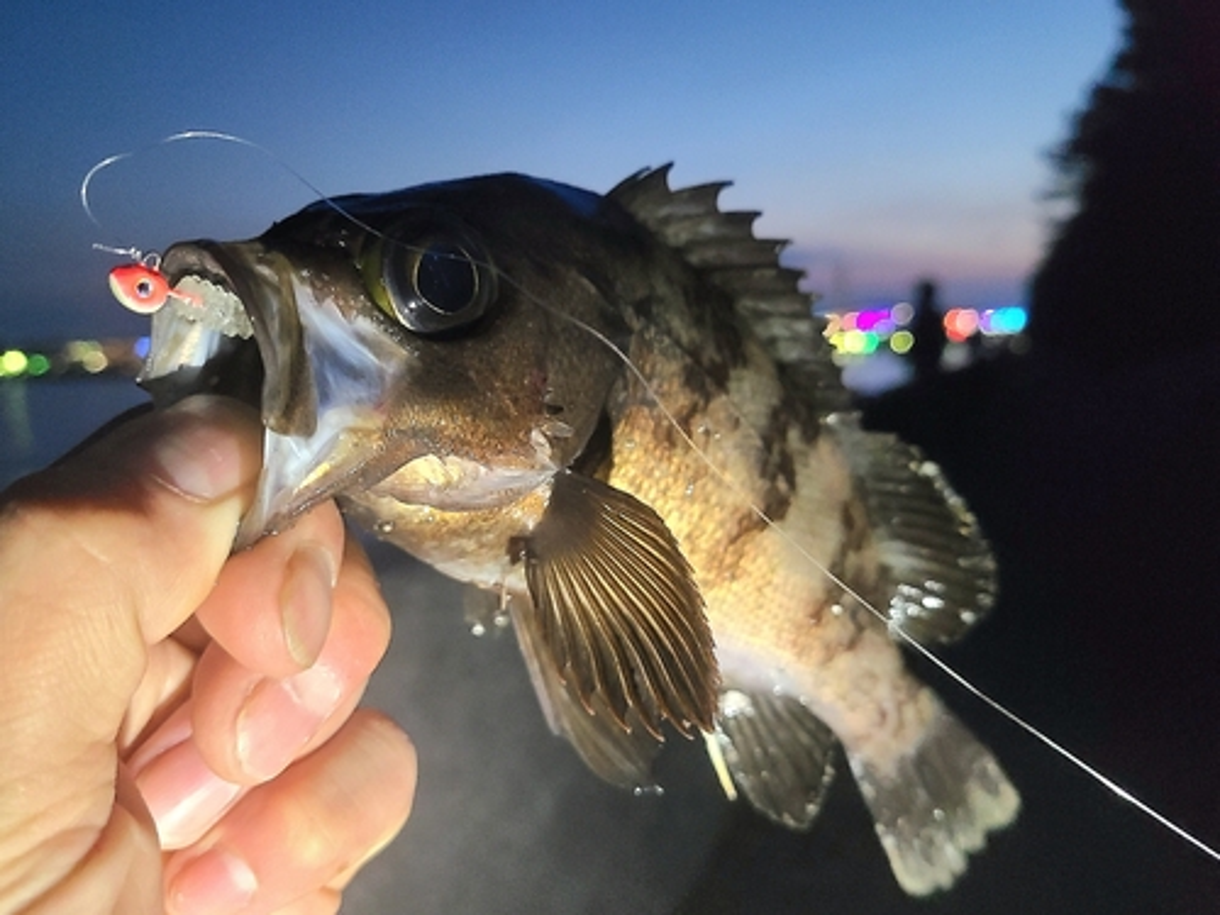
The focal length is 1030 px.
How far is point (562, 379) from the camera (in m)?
0.201
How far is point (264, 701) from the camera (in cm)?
20.8
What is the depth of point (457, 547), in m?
0.217
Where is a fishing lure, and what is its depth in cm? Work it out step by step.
Location: (147, 286)
Edges: (111, 274), (201, 303)
Size in pixels = √((201 - 111)² + (303 - 274)²) = 95 px
Actual size ≈ 1.5 cm
Depth = focal length · actual size / size in pixels = 1030 · 1.5 / 95 = 16.3 cm
